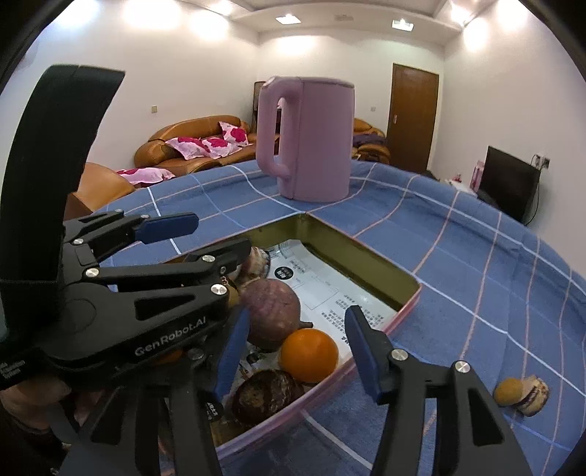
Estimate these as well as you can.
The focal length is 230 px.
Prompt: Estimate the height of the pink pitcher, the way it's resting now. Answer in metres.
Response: I'd say 0.195 m.

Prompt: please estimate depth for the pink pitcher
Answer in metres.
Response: About 0.344 m.

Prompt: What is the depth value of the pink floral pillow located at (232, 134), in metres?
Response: It's 2.631 m away.

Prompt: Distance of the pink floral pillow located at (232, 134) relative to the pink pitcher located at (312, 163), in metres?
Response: About 2.836 m, straight-line.

